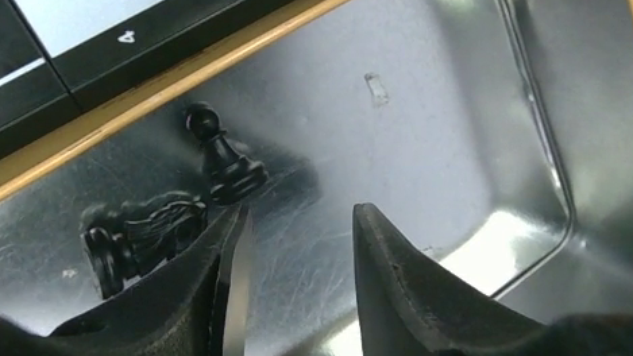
How much more must the gripper move forward for its fingers to be level with the metal tray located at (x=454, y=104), in centimetres? Tell me briefly. -> Roughly 3.7 cm ahead of the tips.
Hey, is the hand aimed at the metal tray to within about 2 cm? Yes or no? -> no
Please report the distance between the fingertips and the black pawn located at (x=239, y=174). Answer in centimetres. Tell me briefly. -> Looks like 1.9 cm.
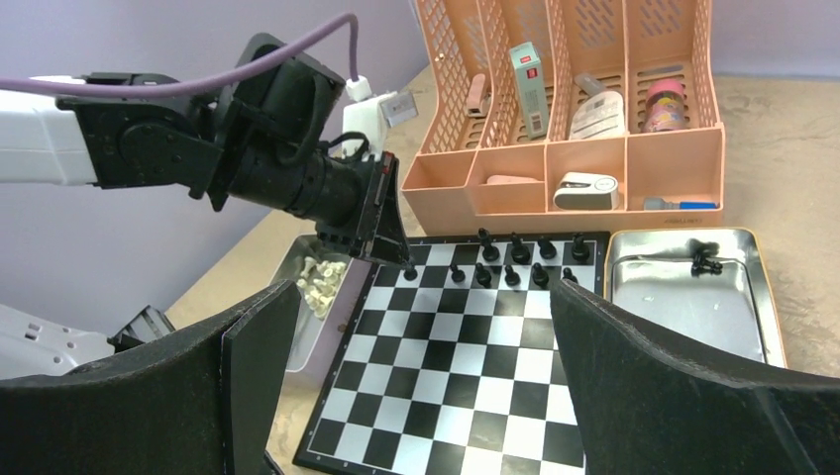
How much more must the gripper move forward for its fingers to be level with the black pawn located at (x=541, y=276), in centimetres? Tell me briefly. -> Roughly 16.6 cm ahead of the tips.
Please report the distance between the fingertips and the silver tray located at (x=715, y=309). Answer in centimetres. Tell me briefly. -> Looks like 34.2 cm.
